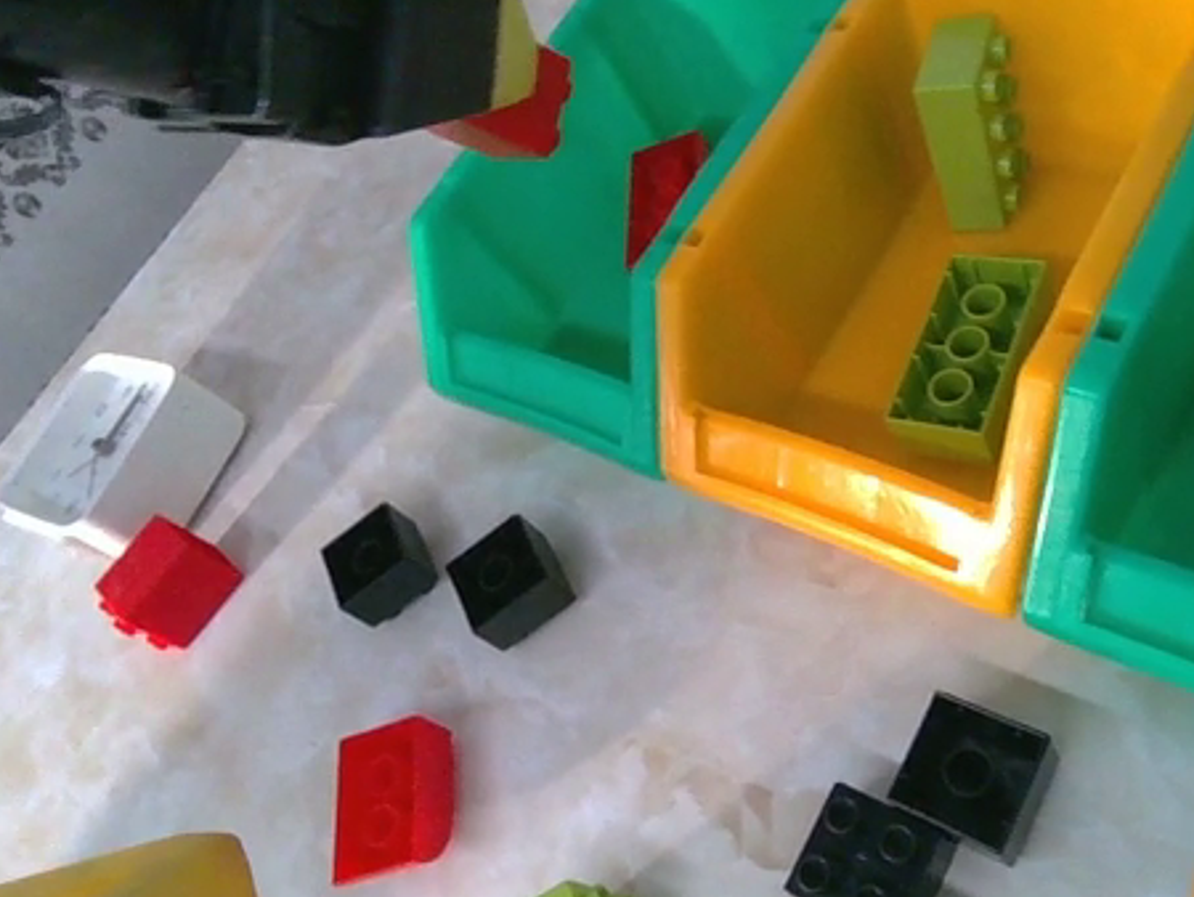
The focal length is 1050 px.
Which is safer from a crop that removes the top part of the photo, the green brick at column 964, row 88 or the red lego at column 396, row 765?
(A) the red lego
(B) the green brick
A
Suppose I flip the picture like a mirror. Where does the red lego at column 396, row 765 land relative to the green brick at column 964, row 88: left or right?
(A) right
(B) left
A
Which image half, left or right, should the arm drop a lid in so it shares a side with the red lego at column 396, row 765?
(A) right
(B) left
B
